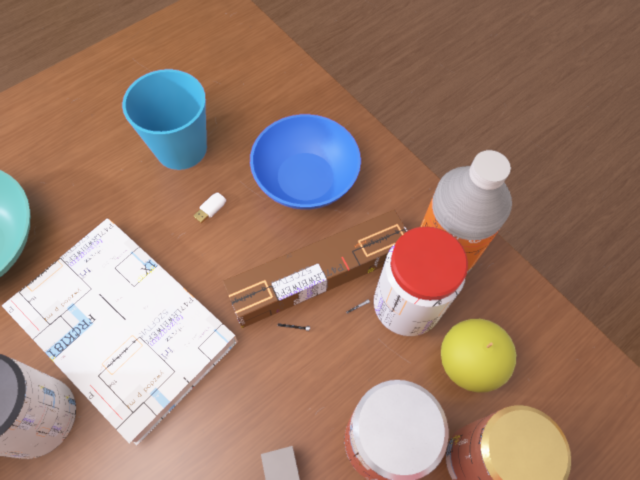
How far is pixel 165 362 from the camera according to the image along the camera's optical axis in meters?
0.514

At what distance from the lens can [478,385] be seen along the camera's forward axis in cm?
49.0

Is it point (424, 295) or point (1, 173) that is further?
point (1, 173)

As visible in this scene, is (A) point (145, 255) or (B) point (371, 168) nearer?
(A) point (145, 255)

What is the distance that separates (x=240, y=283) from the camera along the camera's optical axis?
1.759 ft

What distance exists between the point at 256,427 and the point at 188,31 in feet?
1.722

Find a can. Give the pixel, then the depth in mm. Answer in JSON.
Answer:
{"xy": [396, 432], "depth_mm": 410}

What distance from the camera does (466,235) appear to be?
1.581ft

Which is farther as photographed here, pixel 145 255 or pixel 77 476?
pixel 145 255

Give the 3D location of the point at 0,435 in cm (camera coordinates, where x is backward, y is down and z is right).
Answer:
(-40.7, 14.8, -24.2)

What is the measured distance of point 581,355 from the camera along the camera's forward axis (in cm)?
55.0

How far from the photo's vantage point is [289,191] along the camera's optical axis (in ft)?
2.039

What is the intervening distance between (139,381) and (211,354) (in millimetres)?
70

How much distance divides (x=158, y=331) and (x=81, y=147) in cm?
26.7

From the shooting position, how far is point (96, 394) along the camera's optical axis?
19.68 inches

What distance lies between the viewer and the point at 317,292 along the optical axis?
0.563 m

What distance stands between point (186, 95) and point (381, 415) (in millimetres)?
410

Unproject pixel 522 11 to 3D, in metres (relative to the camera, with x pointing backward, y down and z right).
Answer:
(-1.843, -0.783, 0.694)

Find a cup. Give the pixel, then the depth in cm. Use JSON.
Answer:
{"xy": [169, 111], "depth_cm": 63.2}
